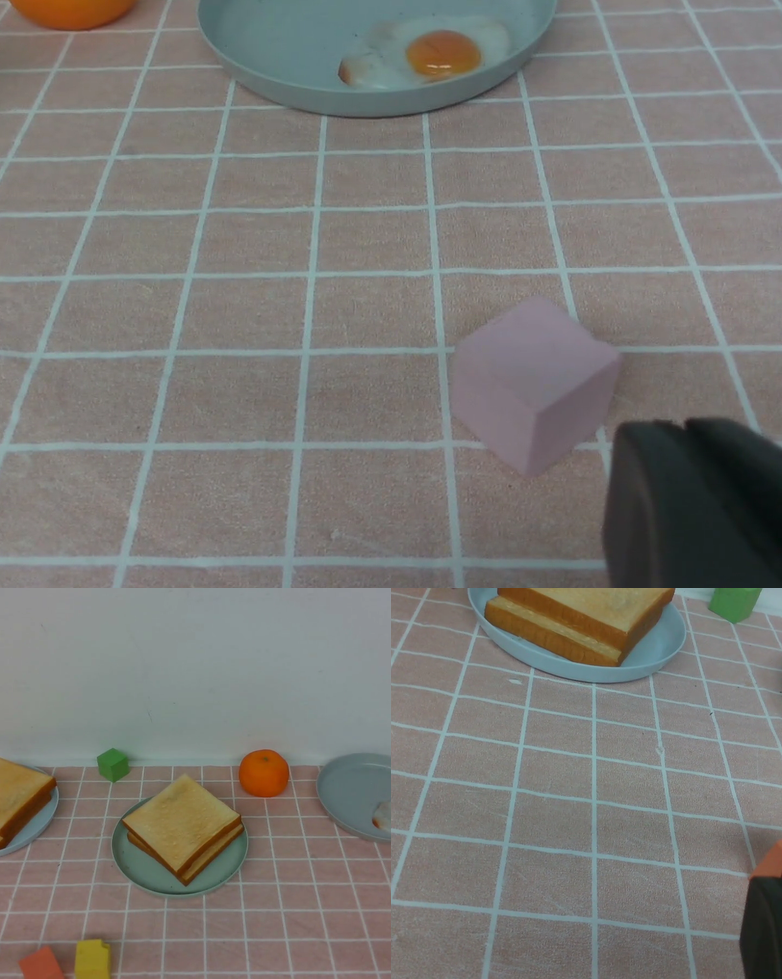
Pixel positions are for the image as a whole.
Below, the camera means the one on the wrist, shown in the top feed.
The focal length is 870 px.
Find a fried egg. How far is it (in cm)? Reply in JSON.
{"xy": [434, 54], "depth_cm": 42.7}
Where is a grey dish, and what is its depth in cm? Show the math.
Location: (293, 9)
Opposite edges: (199, 20), (552, 20)
Apparent span = 552 - 199 = 353 px
Actual span ≈ 18.3 cm
Depth = focal length * actual span / apparent span = 870 * 18.3 / 353 = 45.1 cm
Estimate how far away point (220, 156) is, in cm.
39.4
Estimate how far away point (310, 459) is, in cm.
27.2
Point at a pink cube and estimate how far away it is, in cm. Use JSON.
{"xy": [532, 382], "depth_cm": 24.0}
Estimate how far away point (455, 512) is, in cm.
25.5
